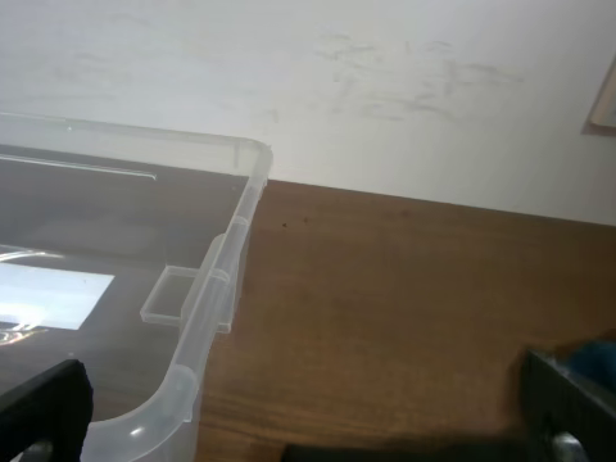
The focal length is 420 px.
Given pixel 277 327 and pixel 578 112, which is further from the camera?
pixel 578 112

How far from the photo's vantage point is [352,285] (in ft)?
1.383

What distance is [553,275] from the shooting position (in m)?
0.486

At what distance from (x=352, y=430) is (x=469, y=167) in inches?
17.22

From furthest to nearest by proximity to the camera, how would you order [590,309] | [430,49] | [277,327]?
[430,49]
[590,309]
[277,327]

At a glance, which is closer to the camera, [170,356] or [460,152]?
[170,356]

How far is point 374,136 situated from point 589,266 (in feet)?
1.024

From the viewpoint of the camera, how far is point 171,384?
0.130 metres

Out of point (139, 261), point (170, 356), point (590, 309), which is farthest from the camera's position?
point (590, 309)

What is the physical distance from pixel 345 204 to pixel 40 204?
14.47 inches

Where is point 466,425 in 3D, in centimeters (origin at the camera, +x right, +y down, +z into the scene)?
(11.0, 13.6, 29.5)

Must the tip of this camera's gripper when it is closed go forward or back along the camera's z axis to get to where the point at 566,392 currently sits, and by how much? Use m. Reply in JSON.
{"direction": "back", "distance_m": 0.018}

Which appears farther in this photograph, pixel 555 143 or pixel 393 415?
pixel 555 143

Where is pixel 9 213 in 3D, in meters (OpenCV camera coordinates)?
(-0.280, -0.016, 0.373)

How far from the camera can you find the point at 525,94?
544mm

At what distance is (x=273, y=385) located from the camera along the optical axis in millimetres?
302

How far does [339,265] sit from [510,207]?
0.322 meters

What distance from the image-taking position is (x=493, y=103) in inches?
21.76

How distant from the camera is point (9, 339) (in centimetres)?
29.7

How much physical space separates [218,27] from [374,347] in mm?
442

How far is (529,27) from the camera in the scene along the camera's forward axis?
1.661ft

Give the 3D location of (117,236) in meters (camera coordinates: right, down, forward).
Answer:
(-0.178, 0.005, 0.379)

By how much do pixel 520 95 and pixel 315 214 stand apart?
12.01 inches

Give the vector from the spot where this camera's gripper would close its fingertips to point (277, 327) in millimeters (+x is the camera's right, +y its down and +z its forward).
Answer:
(-21, 48, 260)

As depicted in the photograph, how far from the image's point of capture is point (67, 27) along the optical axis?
0.545 metres

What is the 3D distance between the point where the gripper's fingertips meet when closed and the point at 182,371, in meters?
0.056

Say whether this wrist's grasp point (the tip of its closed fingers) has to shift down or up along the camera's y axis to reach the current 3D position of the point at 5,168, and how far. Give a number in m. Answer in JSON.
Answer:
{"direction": "up", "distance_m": 0.090}
